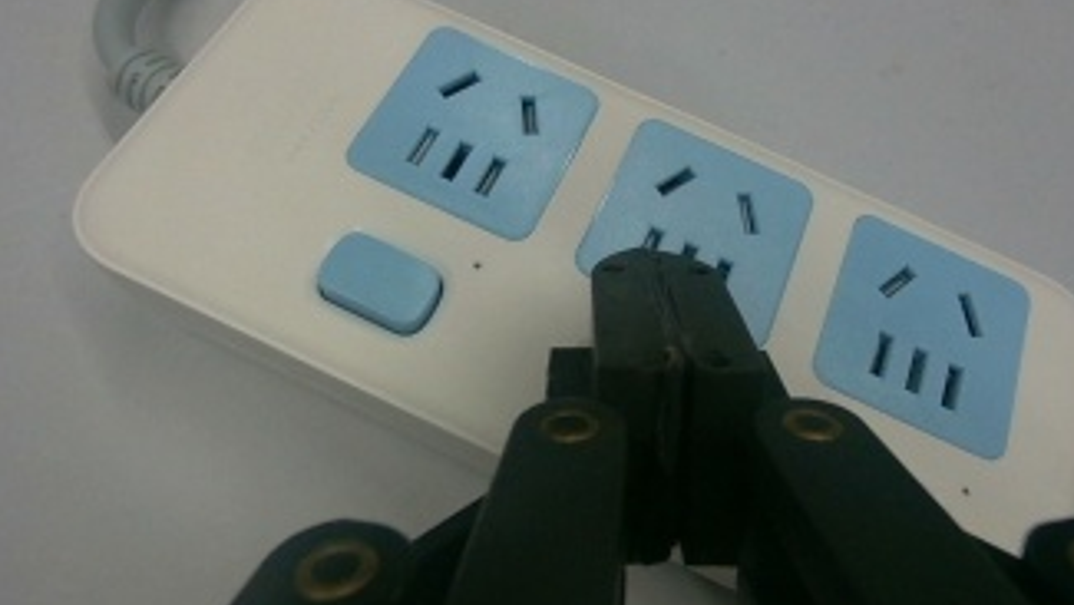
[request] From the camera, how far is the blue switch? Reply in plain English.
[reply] 0.110 m from the camera.
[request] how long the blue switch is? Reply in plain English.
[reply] 0.019 m end to end.
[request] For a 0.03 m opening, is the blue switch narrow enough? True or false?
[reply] True
